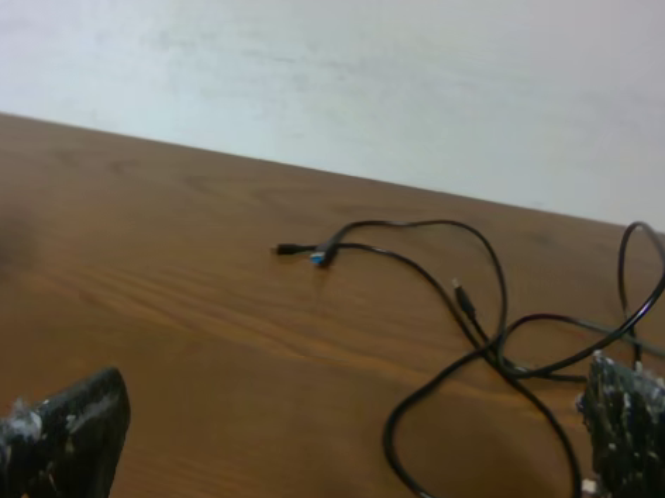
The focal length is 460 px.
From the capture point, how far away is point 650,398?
7.6cm

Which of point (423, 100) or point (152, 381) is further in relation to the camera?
point (423, 100)

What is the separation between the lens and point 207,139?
63.0 centimetres

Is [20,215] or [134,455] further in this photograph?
[20,215]

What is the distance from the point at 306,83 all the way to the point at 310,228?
7.49 inches

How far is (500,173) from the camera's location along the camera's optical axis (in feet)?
1.756

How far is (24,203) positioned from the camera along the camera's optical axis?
489 millimetres

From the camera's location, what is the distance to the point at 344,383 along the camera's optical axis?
315 millimetres

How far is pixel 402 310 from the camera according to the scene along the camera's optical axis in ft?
1.266

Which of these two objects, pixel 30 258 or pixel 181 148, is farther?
pixel 181 148

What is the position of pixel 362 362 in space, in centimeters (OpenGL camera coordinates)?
(2.2, -8.3, -33.3)

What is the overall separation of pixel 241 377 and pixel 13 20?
24.83 inches

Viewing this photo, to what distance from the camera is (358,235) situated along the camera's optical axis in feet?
1.578

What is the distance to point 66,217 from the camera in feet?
1.545

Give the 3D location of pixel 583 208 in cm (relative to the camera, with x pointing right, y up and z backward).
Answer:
(29.8, 4.7, -53.0)

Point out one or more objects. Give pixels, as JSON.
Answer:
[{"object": "black cords", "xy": [390, 431]}]

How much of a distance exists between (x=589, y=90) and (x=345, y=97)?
26.6 centimetres

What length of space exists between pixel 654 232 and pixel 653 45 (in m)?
0.215
